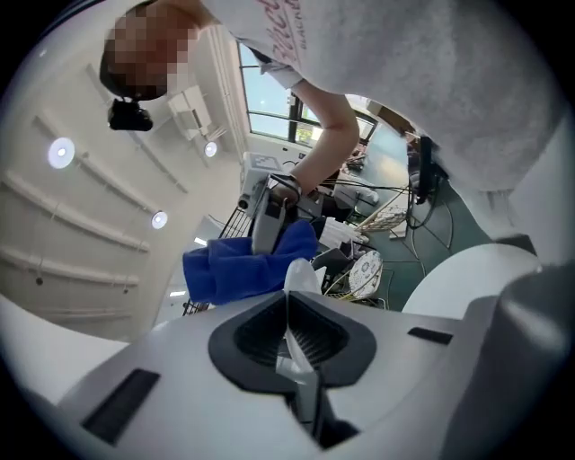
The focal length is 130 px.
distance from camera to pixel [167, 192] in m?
I'd estimate 4.06 meters.
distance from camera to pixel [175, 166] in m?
That's 3.80 meters.
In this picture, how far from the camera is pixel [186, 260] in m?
Roughly 0.10 meters.
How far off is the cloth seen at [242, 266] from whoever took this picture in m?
I'd say 0.11 meters.
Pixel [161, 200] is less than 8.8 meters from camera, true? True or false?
True
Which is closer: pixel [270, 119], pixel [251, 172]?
The nearer one is pixel [251, 172].
